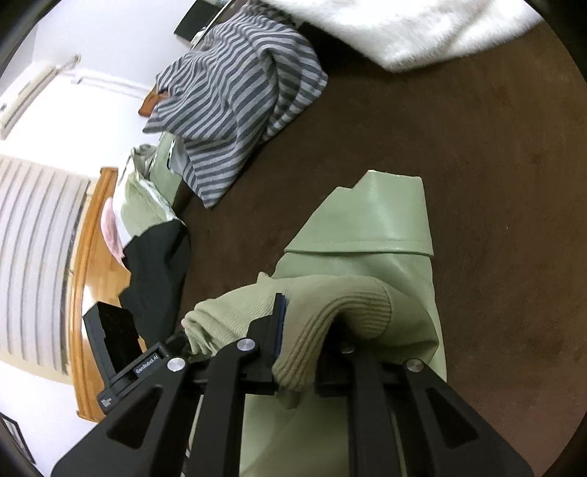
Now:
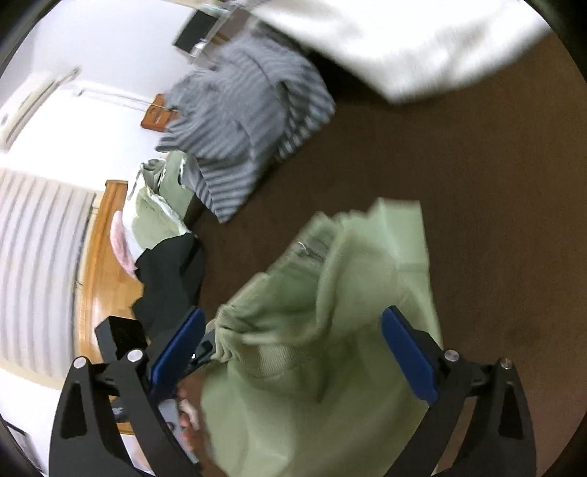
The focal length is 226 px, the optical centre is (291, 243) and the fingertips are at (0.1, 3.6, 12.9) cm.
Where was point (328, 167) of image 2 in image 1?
[317, 144]
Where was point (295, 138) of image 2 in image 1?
[284, 114]
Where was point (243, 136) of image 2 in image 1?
[229, 114]
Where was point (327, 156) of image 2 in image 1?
[317, 132]
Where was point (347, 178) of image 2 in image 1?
[338, 154]
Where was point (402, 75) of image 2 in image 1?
[400, 42]
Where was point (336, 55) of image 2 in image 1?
[328, 25]
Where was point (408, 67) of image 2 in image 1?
[406, 34]
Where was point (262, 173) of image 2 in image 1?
[249, 154]
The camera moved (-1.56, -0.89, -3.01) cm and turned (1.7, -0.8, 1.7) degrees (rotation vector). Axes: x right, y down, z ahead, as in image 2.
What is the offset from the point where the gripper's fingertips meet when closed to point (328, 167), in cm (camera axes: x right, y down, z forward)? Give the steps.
Match in image 1: (317, 144)
Lens distortion: too large to triangulate
Depth ≈ 24.8 cm
Right of the camera ≈ 4.3 cm
Down from the camera ≈ -8.7 cm
Offset = (right, down, depth) - fingertips = (4.3, -8.7, 24.8) - (0.1, 3.6, 12.9) = (4.2, -12.3, 11.9) cm
Between the fingers? no
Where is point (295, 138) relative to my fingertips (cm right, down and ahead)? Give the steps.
Match in image 1: (284, 114)
Lens distortion: too large to triangulate
Depth ≈ 28.1 cm
Right of the camera ≈ 0.6 cm
Down from the camera ≈ -14.2 cm
Offset = (right, down, depth) - fingertips = (0.6, -14.2, 28.1) - (0.1, 3.6, 12.9) = (0.5, -17.8, 15.2) cm
Between the fingers? no
